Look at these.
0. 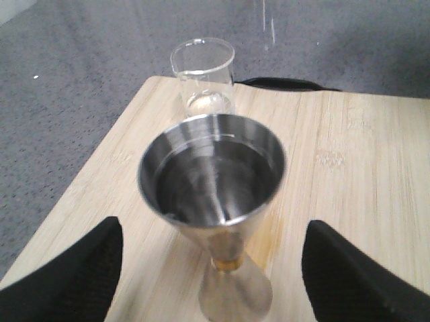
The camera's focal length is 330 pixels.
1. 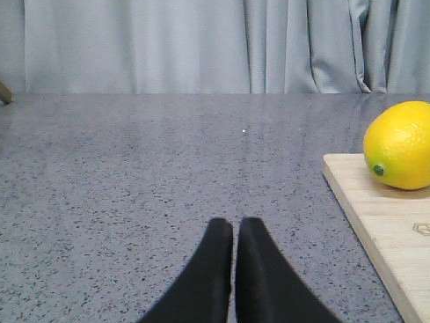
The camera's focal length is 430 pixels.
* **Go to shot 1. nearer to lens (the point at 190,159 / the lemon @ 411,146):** lemon @ 411,146
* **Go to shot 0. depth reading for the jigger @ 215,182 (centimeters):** 17.7
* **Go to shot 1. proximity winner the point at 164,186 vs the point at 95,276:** point at 95,276
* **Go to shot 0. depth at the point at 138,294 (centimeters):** 19.4
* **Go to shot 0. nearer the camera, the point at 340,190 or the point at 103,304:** point at 103,304
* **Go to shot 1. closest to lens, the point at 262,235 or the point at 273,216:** point at 262,235
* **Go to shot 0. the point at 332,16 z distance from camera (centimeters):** 43.8
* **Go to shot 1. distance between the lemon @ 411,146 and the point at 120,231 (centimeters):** 22.6
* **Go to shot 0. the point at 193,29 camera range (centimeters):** 45.4
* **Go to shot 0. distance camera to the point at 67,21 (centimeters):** 51.1
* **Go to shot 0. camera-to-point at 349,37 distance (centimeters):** 39.6
